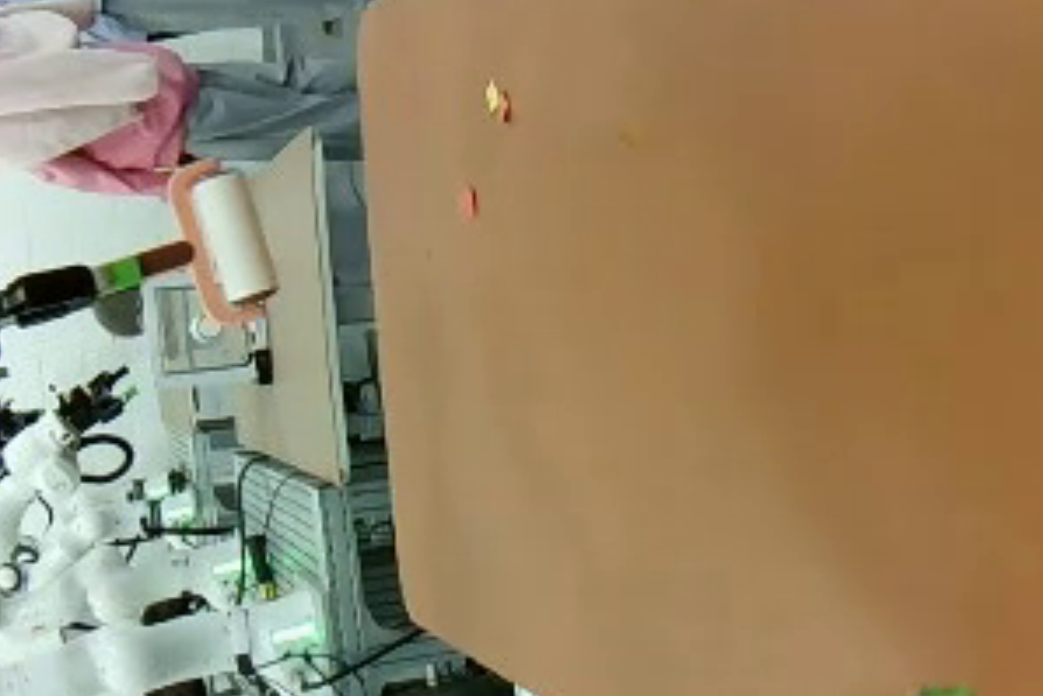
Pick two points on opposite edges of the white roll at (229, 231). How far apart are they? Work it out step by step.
Actual span ≈ 10.8 cm
Edges: (211, 176), (253, 302)
Span in pixels = √((253 − 211)² + (302 − 176)²) = 133 px
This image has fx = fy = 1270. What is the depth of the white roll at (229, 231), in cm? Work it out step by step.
Depth = focal length × actual span ÷ span in pixels = 1270 × 10.8 ÷ 133 = 103.1 cm
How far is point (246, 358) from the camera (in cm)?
270.2
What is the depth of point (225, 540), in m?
3.221
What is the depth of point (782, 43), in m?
0.558
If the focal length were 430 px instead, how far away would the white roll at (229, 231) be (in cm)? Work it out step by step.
Depth = focal length × actual span ÷ span in pixels = 430 × 10.8 ÷ 133 = 34.9 cm
